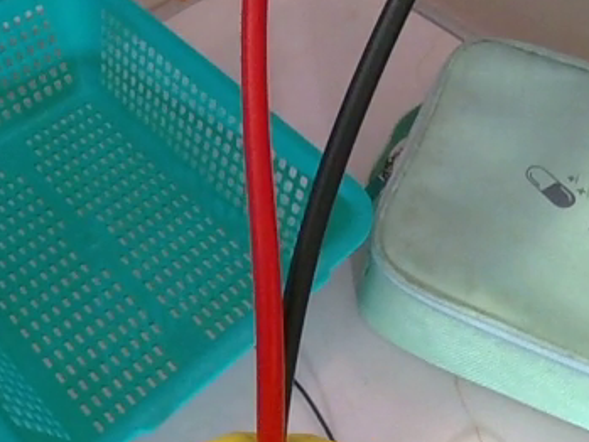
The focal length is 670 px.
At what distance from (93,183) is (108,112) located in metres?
0.077

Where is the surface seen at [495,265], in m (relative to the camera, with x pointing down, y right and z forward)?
(0.028, 0.127, 0.426)

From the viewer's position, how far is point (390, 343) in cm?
48.8

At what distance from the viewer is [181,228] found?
0.526 m

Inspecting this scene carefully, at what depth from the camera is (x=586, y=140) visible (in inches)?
19.25

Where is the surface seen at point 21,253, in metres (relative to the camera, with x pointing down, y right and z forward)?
(0.026, -0.212, 0.505)

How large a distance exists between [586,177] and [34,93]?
45.1 centimetres

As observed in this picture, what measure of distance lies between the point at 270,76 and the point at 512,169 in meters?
0.255

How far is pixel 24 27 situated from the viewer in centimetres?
53.7

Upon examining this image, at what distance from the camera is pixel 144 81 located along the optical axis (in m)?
0.541

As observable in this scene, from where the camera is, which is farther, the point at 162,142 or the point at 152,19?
the point at 162,142

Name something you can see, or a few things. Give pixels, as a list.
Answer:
- red cable [260,157]

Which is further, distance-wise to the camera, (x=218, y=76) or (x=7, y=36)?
(x=7, y=36)

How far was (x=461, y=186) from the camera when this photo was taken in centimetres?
46.1

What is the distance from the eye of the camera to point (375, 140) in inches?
23.37

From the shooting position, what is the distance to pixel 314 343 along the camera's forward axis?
1.590 feet

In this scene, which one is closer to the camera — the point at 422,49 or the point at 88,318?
the point at 88,318

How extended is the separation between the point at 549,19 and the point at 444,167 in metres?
0.305
